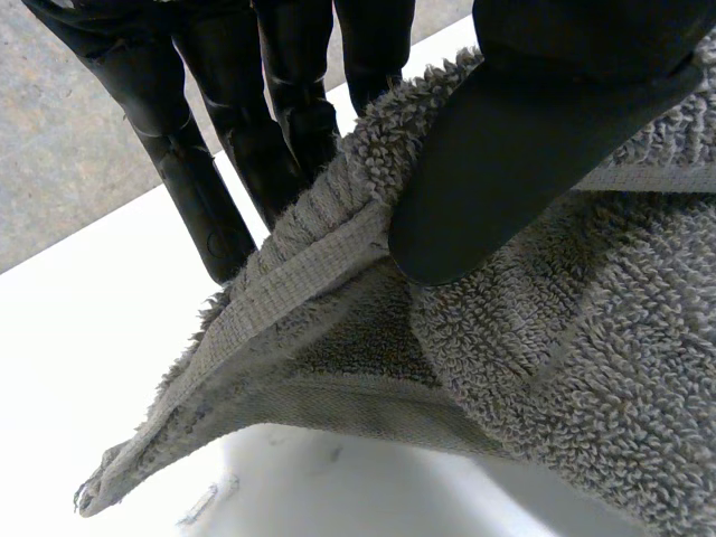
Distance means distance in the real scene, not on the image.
d(the point at (28, 301), the point at (253, 502)):
41.3 cm
camera range to the point at (94, 123):
58.5 cm
depth to the point at (19, 65):
53.0 cm
